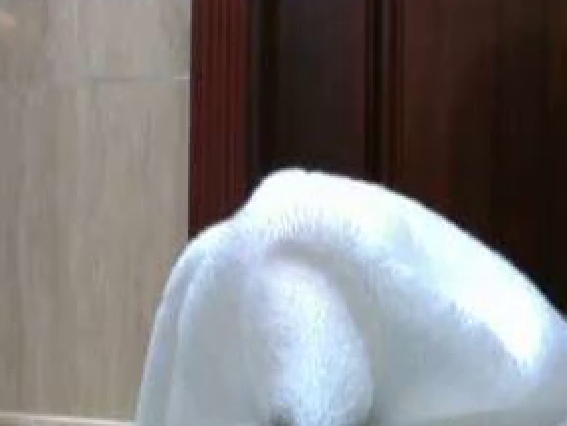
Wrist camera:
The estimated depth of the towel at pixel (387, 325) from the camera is 197 mm.
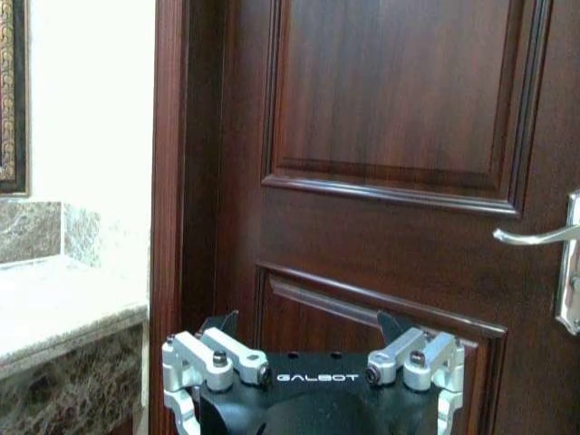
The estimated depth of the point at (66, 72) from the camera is 785 mm.
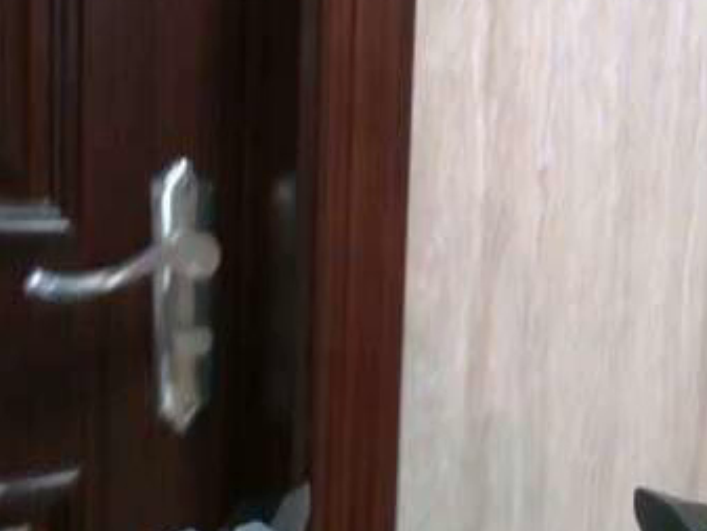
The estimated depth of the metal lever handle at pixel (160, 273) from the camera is 507 mm.
